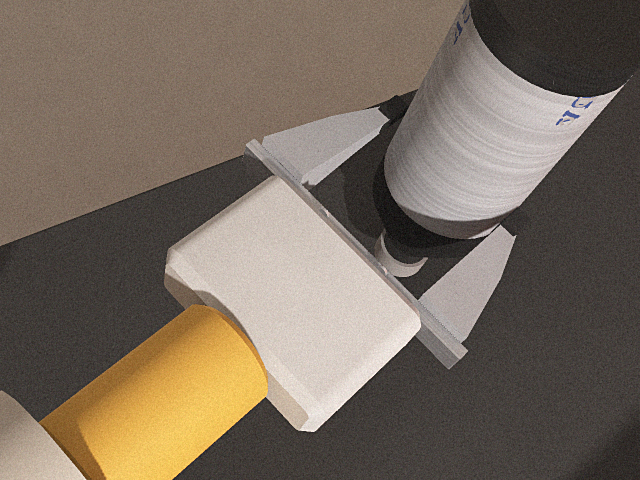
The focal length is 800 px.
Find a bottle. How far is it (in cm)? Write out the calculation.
Position in the image: (496, 119)
Endpoints: (431, 64), (551, 168)
Span in pixels = √((551 - 431)² + (168 - 64)²) = 159 px
Real span ≈ 6.6 cm
Depth = focal length · real span / span in pixels = 800 · 6.6 / 159 = 33.2 cm
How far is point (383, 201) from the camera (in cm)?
39.3
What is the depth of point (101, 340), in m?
0.488
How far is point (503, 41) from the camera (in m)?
0.281
